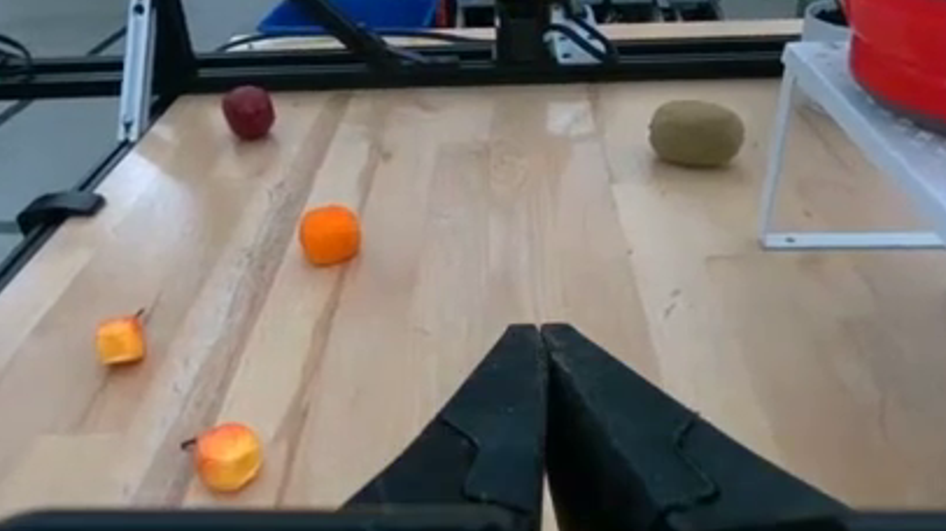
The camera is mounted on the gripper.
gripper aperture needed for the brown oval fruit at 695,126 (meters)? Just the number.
0.068

